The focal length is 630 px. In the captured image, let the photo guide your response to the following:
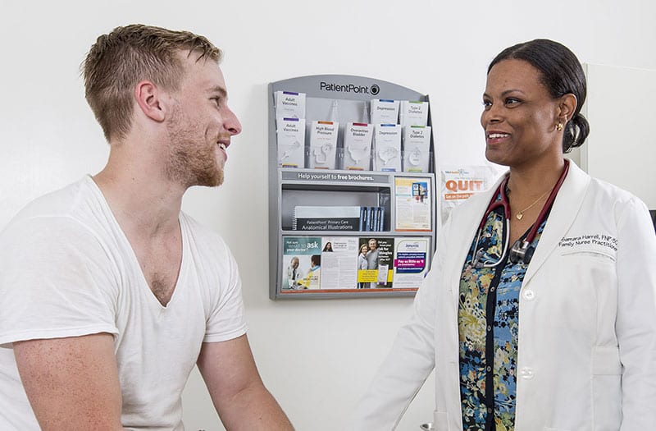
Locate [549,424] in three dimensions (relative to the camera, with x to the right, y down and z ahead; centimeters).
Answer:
(44, 41, 124)

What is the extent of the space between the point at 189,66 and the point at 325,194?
2.64 ft

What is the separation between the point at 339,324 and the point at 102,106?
1109 millimetres

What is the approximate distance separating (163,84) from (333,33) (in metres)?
0.94

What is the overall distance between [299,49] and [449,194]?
0.72 m

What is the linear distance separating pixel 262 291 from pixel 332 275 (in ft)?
0.75

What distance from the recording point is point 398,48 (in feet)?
7.14

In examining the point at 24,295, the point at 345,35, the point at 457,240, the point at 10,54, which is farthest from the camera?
the point at 345,35

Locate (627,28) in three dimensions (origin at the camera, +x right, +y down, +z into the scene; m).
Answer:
(1.18, -0.74, 2.47)

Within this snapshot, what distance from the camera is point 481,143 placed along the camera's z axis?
228 cm

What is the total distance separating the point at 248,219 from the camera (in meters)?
2.00

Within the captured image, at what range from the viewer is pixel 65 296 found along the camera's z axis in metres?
1.03

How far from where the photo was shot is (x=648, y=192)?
7.69 ft

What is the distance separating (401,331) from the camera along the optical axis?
1.56m

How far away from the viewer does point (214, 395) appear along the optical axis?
4.65ft

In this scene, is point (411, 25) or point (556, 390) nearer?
point (556, 390)

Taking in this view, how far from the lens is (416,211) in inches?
83.0

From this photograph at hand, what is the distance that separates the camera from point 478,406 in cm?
136

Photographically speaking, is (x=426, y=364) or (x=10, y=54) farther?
(x=10, y=54)

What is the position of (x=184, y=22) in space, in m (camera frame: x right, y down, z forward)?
(-0.44, -0.59, 1.94)

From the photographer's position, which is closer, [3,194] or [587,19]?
[3,194]

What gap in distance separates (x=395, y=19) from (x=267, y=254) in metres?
0.92

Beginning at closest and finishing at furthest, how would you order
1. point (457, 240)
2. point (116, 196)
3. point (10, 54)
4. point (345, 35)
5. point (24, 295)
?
point (24, 295) < point (116, 196) < point (457, 240) < point (10, 54) < point (345, 35)
